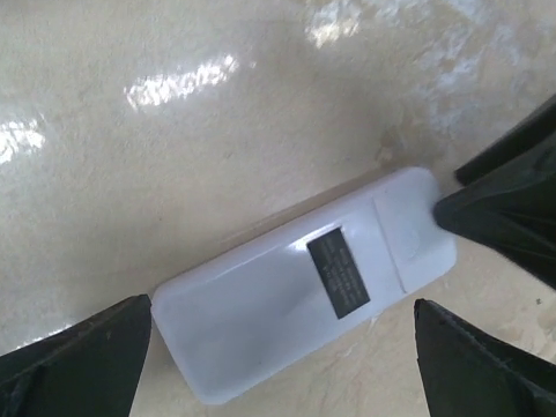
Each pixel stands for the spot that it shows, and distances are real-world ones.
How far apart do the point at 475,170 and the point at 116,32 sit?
156 mm

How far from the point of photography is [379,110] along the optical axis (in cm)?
20.6

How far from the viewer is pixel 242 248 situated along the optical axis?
0.180 metres

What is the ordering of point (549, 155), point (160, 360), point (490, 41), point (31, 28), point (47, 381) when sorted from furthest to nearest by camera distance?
point (490, 41), point (160, 360), point (31, 28), point (549, 155), point (47, 381)

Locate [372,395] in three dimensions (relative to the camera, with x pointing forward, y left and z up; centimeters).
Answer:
(22.0, -4.8, -9.4)

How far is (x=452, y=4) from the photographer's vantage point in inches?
8.30

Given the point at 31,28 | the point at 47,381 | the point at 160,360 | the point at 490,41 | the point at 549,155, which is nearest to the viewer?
the point at 47,381

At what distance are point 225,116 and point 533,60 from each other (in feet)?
0.530

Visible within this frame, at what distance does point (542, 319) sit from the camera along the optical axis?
24.5cm

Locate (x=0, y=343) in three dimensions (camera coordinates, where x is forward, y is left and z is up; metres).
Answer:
(0.173, 0.105, -0.051)

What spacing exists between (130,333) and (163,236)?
0.200ft

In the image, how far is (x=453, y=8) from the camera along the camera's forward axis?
211mm

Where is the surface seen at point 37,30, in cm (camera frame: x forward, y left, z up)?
(16.8, 8.5, 6.3)

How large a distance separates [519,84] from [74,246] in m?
0.222

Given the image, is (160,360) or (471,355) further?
(160,360)

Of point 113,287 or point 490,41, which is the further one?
point 490,41

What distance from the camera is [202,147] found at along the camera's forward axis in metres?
0.187

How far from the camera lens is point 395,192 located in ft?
0.628

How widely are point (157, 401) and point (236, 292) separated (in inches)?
2.45

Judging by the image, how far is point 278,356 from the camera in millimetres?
184

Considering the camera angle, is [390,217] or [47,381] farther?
[390,217]

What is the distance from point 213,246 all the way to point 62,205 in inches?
2.33

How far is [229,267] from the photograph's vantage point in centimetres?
17.6
